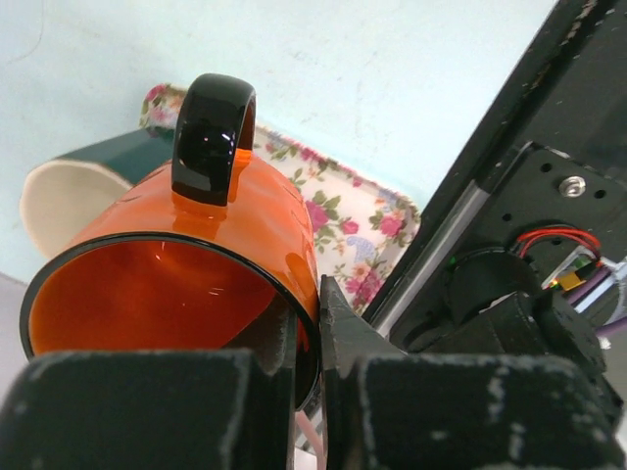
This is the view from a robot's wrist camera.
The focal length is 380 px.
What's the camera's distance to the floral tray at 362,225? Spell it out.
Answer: twenty-nine centimetres
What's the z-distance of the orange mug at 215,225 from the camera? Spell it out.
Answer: ten centimetres
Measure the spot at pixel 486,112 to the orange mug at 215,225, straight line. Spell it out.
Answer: twenty-one centimetres
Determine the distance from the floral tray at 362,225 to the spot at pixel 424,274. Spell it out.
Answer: seven centimetres
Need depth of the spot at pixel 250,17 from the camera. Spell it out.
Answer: twenty-four centimetres
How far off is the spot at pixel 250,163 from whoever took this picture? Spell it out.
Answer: fourteen centimetres
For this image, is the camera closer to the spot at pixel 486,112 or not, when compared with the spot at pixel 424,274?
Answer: yes
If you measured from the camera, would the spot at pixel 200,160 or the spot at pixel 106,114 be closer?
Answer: the spot at pixel 200,160
